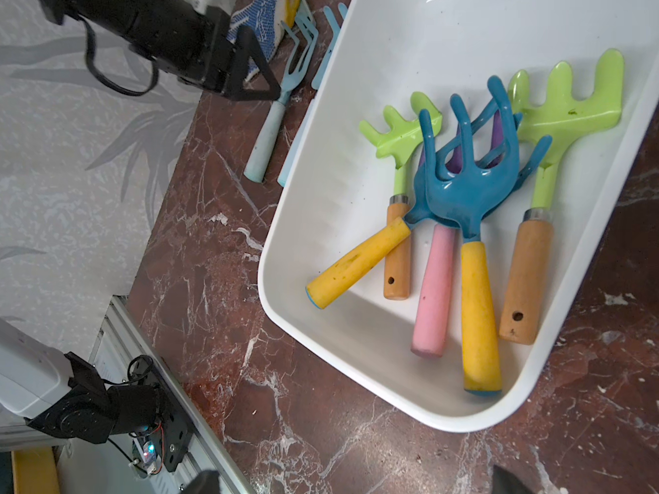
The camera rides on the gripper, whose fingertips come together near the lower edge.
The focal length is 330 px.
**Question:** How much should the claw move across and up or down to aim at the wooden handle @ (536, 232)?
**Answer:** right 12.5 centimetres, up 2.1 centimetres

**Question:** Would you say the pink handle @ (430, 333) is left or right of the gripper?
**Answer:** right

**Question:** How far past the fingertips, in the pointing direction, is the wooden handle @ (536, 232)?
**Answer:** 16.1 centimetres

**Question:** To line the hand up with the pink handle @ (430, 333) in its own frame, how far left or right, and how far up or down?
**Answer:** right 5.9 centimetres, down 5.3 centimetres

